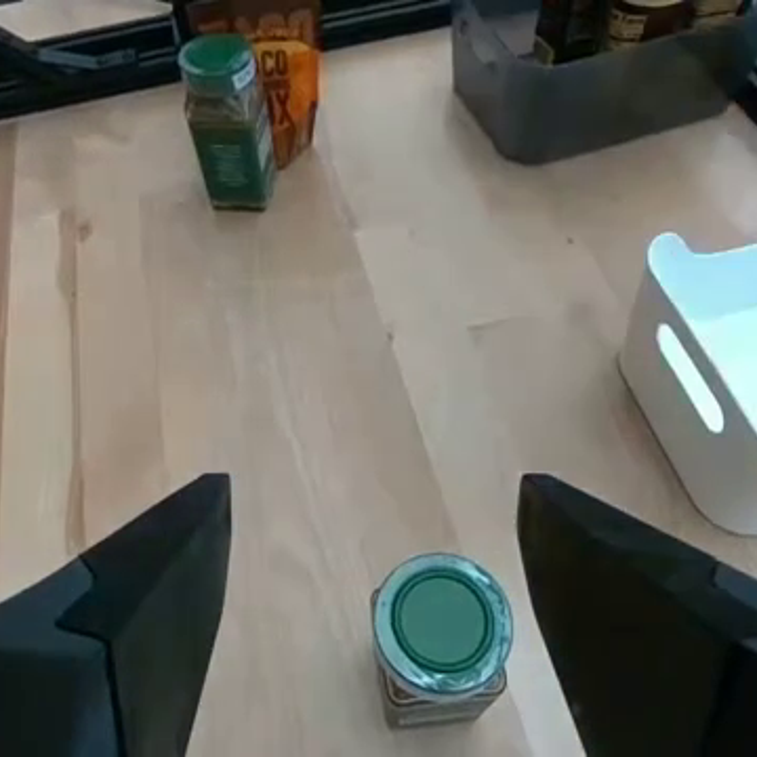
The green-lidded jar @ (440, 629) lies to the gripper's right.
Viewed through the wrist-mounted camera, the green-lidded jar @ (440, 629) is displaced vertically from the gripper's boresight by 3.7 inches down.
The gripper's remaining advance to be level with the green-lidded jar @ (440, 629) is 3.1 inches.
